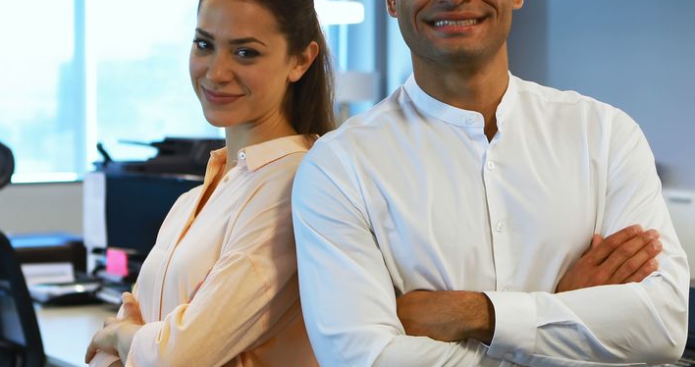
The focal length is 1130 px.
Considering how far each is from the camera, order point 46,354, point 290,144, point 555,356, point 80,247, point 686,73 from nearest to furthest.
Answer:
point 555,356
point 290,144
point 46,354
point 80,247
point 686,73

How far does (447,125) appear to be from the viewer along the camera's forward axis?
174cm

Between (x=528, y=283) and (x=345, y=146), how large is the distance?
340 mm

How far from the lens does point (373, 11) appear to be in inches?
467

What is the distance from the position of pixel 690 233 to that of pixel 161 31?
5.55 meters

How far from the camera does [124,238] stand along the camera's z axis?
431 centimetres

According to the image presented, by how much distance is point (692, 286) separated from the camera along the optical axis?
7.53 feet

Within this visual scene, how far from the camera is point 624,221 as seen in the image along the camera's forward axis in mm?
1687

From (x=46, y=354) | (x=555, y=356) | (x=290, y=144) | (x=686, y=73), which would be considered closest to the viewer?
(x=555, y=356)

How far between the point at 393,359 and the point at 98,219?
3.08m

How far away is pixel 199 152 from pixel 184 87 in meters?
7.82

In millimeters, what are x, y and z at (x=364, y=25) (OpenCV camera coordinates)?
(181, -1661, 11897)

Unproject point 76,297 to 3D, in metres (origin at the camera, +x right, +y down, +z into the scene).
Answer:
(-1.01, 0.43, 4.28)

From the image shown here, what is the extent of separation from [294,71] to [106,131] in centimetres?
971

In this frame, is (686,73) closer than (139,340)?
No

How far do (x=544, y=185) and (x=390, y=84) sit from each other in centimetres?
1023

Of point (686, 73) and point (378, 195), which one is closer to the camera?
point (378, 195)

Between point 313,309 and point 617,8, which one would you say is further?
point 617,8

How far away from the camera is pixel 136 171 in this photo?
168 inches

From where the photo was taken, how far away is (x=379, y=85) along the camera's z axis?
11.9 m

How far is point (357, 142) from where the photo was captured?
1.71 m

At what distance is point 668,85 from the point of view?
1047 centimetres

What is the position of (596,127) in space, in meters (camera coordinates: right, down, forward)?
(0.39, -0.09, 1.75)
